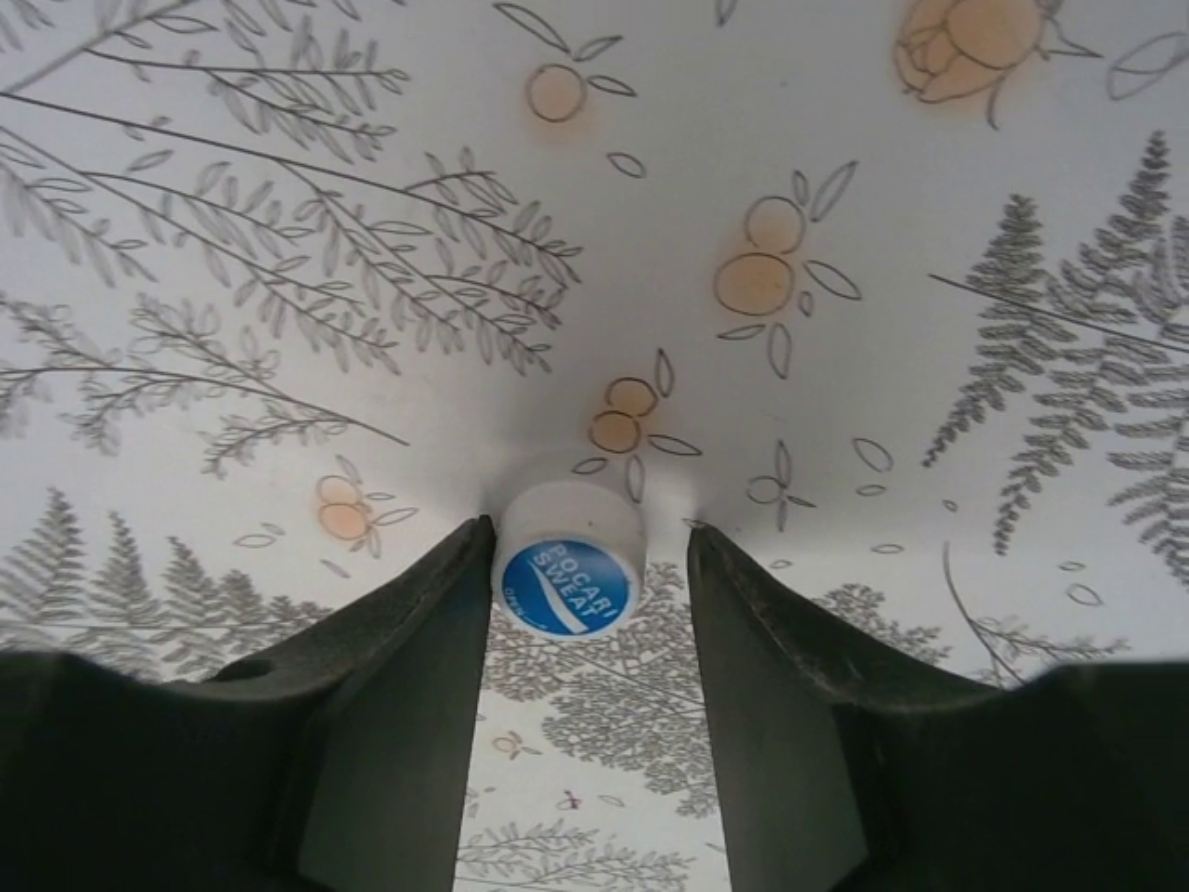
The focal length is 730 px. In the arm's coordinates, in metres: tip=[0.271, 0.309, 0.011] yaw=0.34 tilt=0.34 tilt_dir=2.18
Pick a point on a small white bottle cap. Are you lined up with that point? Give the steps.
Small white bottle cap: pixel (567, 575)
Going straight down, the gripper lands at: (589, 537)
Offset right in the picture: about -0.003 m
Offset up in the picture: about 0.003 m
Picture right, in the arm's axes = (cos(yaw), sin(yaw)) = (cos(0.34), sin(0.34)) = (0.943, 0.333)
Picture up, in the arm's axes = (-sin(yaw), cos(yaw)) = (-0.333, 0.943)
Move = offset right * picture right + offset up * picture up = -0.003 * (0.943, 0.333) + 0.003 * (-0.333, 0.943) = (-0.004, 0.002) m
Goal = tip + move = (0.271, 0.309) + (-0.004, 0.002) = (0.267, 0.311) m
Distance to move = sqrt((-0.004)^2 + 0.002^2) = 0.004 m
Lined up (within 0.02 m)? 0.004 < 0.02, so yes
